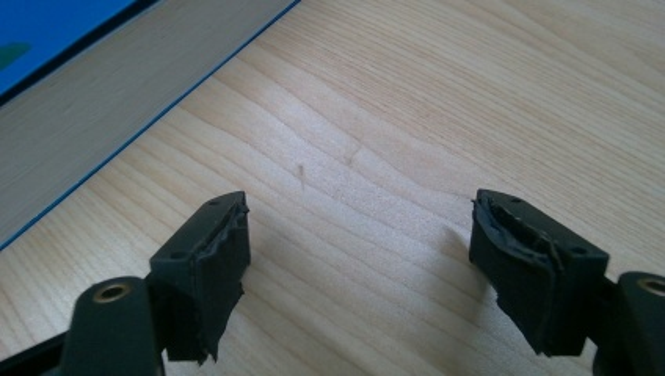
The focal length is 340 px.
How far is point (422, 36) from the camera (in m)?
0.15
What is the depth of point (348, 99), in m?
0.13
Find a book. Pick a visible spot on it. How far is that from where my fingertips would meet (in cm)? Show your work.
Where the fingertips would meet: pixel (358, 214), depth ≈ 11.2 cm
Book: pixel (77, 116), depth ≈ 10.3 cm
Forward = object depth − fingertip depth = 10.3 − 11.2 = -0.9 cm
Right of the fingertips ≈ -8.7 cm
Down from the fingertips ≈ -3.0 cm
Distance = √(forward² + right² + down²) = √((-0.9)² + (-8.7)² + (-3.0)²) = 9.2 cm
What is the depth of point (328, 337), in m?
0.09
